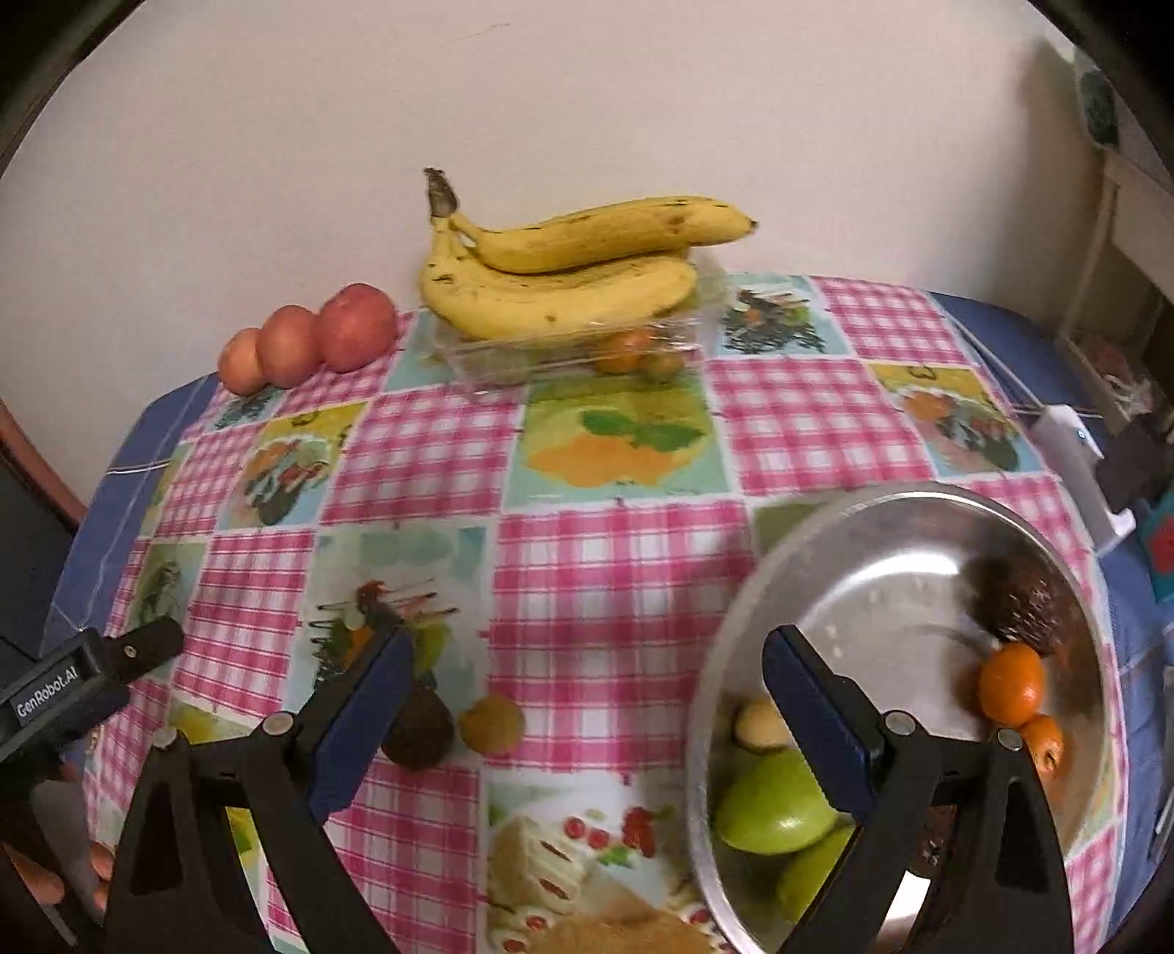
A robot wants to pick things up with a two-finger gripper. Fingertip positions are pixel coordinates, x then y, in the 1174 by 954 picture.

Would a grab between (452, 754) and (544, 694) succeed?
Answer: Yes

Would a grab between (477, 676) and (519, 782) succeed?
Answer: Yes

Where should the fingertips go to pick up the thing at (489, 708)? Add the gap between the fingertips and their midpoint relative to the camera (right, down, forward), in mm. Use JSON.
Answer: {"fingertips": [[473, 688], [528, 770]], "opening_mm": 44, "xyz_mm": [-36, 94, 171]}

